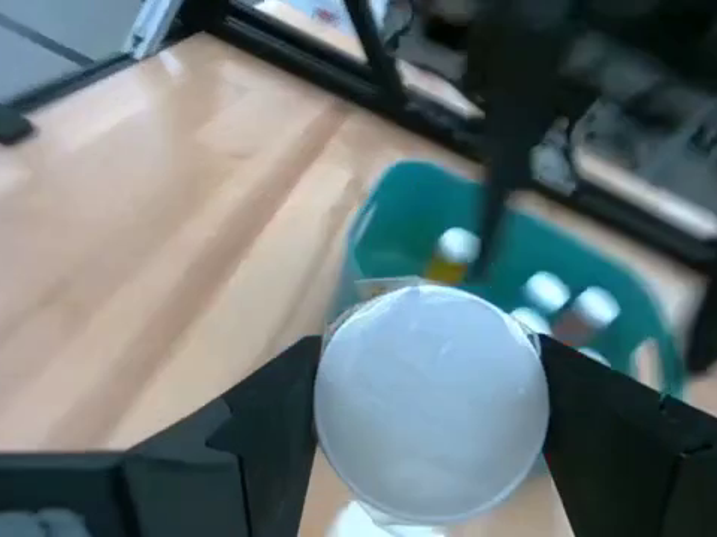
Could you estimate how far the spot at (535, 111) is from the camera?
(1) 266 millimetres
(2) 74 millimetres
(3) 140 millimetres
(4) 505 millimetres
3
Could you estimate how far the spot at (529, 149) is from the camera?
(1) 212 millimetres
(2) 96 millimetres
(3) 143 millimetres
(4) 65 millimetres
3
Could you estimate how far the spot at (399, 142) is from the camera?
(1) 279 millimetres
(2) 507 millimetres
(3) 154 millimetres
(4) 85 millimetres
2
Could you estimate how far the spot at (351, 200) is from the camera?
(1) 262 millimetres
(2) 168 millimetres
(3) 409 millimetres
3
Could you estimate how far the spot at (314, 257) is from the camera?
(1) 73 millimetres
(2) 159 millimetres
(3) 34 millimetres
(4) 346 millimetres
4
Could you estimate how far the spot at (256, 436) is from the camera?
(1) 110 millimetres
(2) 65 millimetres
2
